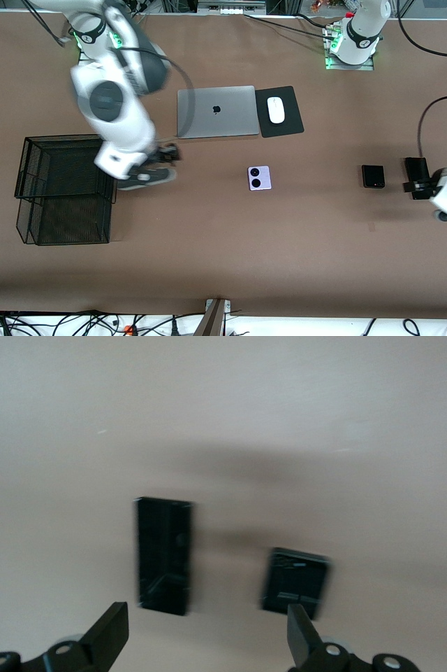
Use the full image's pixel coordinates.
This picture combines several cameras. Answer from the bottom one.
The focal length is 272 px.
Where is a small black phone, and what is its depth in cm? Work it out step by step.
Position in the image: (296, 583)
Edge pixels: (265, 577), (324, 588)
Size in the image = √((324 - 265)² + (588 - 577)²) = 60 px
True size ≈ 7.0 cm
Distance from the camera = focal length × true size / size in the image = 272 × 7.0 / 60 = 31.7 cm
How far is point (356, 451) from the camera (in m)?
0.280
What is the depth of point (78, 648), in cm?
10.6
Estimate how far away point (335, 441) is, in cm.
28.1
